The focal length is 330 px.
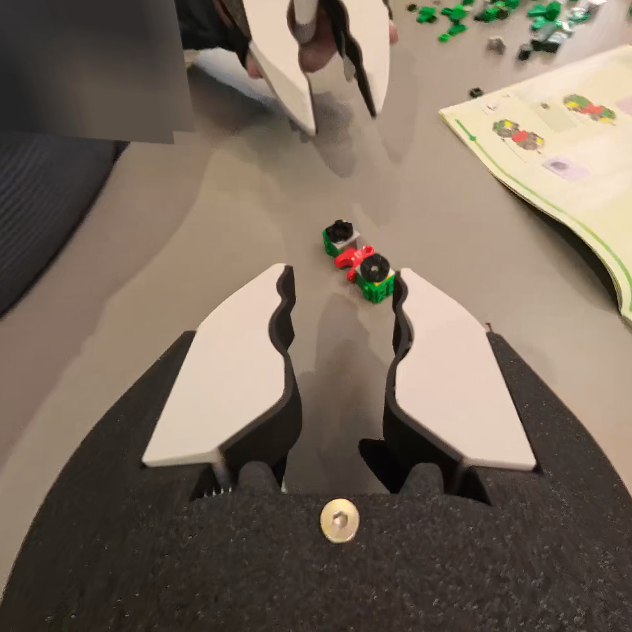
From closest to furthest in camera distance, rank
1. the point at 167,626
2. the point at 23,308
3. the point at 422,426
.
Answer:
the point at 167,626 → the point at 422,426 → the point at 23,308

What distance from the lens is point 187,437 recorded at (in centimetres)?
6.9

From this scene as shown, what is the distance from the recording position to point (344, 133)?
0.250m

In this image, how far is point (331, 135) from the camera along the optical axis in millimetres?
252

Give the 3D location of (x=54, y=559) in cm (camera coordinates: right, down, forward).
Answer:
(-3.8, 3.6, 5.4)

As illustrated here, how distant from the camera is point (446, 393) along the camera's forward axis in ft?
0.241

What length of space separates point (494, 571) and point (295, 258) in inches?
7.21

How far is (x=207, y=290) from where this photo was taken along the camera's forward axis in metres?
0.211

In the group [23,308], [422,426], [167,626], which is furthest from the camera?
[23,308]

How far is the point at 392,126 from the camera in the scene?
24.4cm

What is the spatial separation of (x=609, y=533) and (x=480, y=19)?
41.0 cm

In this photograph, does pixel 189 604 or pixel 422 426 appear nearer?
pixel 189 604

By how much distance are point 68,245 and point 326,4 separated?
9.21 inches

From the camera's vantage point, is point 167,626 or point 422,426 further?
point 422,426

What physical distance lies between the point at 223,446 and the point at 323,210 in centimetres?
18.4

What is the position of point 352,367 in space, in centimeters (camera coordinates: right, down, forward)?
(2.0, 2.6, 17.4)

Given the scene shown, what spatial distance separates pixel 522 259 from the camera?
0.180 m

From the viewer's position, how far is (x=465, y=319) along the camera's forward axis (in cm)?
9.4

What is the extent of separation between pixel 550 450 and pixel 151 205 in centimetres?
27.7

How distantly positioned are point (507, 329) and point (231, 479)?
156 mm

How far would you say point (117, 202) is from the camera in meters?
0.260

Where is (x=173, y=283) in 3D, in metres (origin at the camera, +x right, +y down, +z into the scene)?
(-0.090, -0.022, 0.218)
